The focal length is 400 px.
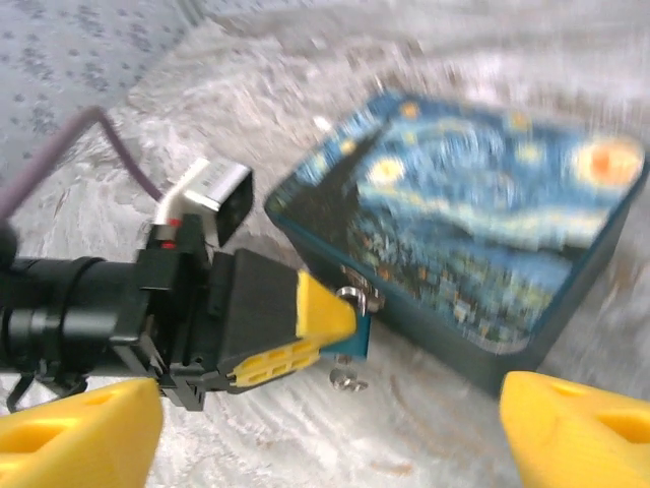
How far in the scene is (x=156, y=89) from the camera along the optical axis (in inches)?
24.81

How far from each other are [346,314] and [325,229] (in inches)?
1.98

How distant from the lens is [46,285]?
0.579ft

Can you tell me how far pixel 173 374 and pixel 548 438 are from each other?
0.479 ft

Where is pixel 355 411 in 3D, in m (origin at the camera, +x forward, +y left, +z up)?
(0.237, -0.018, -0.100)

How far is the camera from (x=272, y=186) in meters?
0.387

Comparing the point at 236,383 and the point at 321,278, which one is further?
the point at 321,278

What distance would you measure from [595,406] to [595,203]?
5.38 inches

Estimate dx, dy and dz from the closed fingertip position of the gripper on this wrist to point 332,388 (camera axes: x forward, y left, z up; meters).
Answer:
(0.157, -0.003, -0.056)

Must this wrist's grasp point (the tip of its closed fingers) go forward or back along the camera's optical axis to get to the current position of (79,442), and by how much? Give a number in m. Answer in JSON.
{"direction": "back", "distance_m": 0.028}

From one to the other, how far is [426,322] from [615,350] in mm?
110

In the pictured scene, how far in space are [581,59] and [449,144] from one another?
0.210 meters

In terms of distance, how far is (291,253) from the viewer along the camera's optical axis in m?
0.327

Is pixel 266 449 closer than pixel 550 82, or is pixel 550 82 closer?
pixel 266 449

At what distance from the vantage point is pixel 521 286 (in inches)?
6.64

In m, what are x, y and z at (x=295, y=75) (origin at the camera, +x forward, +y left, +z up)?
(0.496, 0.039, 0.212)

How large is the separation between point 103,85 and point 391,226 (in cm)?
70.1

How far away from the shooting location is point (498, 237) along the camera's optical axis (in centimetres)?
18.5

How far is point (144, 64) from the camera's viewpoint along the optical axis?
744 mm

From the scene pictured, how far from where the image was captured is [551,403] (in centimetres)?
7.4

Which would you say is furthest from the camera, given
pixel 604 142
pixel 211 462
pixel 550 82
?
pixel 550 82

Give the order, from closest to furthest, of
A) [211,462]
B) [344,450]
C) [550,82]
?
1. [344,450]
2. [211,462]
3. [550,82]

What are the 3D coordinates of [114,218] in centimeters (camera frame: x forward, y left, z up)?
(45.5, 24.5, 3.0)

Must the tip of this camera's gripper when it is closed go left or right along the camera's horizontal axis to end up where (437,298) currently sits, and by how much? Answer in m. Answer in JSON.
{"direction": "right", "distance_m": 0.049}

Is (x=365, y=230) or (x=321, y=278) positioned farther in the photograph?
(x=321, y=278)

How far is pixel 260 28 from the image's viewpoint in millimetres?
624

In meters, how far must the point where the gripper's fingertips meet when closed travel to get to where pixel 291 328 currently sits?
0.090
